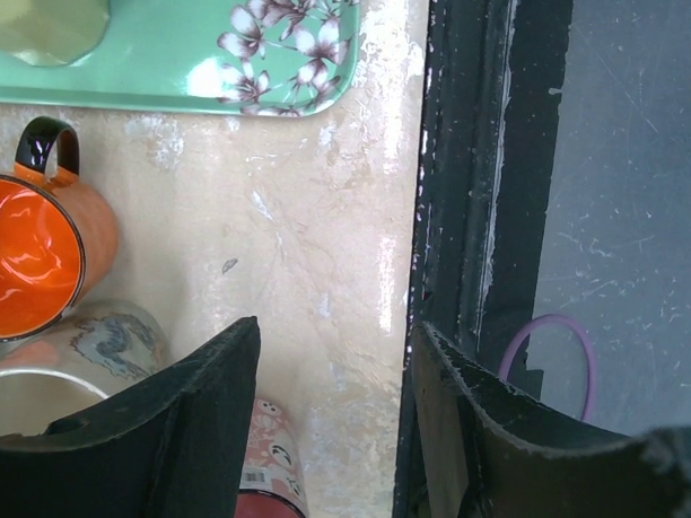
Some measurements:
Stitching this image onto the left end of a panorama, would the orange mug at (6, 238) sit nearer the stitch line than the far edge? No
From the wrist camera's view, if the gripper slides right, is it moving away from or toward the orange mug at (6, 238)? Away from
